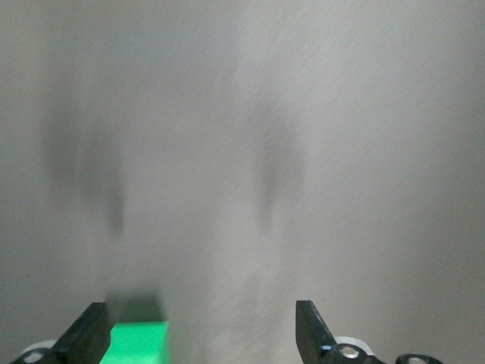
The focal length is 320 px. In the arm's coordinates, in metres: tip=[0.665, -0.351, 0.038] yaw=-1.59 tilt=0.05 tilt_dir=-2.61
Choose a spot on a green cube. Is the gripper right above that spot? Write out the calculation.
Green cube: pixel (131, 360)
Going straight down, the gripper lands at: (206, 286)
Offset right in the picture ≈ -0.042 m
Offset up in the picture ≈ -0.026 m
Picture right, in the arm's axes = (cos(yaw), sin(yaw)) = (cos(-1.59), sin(-1.59)) = (-0.019, -1.000)
Picture up, in the arm's axes = (-sin(yaw), cos(yaw)) = (1.000, -0.019)
Move = offset right * picture right + offset up * picture up = -0.042 * (-0.019, -1.000) + (-0.026) * (1.000, -0.019) = (-0.025, 0.042) m
Target = tip + move = (0.665, -0.351) + (-0.025, 0.042) = (0.640, -0.309) m
Length of the move = sqrt((-0.025)^2 + 0.042^2) = 0.049 m
Lined up (within 0.02 m)? 0.049 >= 0.02, so no
